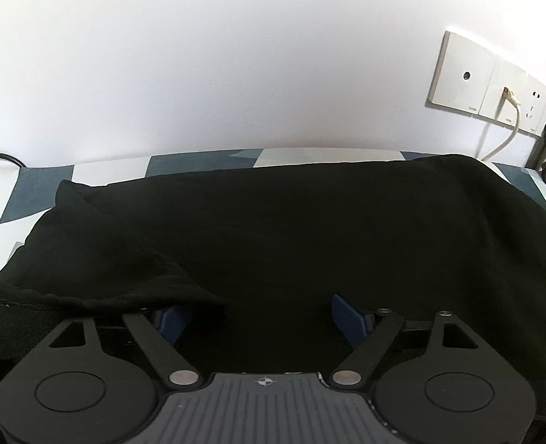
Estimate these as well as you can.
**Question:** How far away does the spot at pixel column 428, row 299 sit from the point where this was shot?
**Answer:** 146 millimeters

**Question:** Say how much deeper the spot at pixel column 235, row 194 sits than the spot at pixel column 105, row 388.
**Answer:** 141 millimeters

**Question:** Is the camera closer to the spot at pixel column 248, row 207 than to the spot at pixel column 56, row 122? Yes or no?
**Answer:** yes

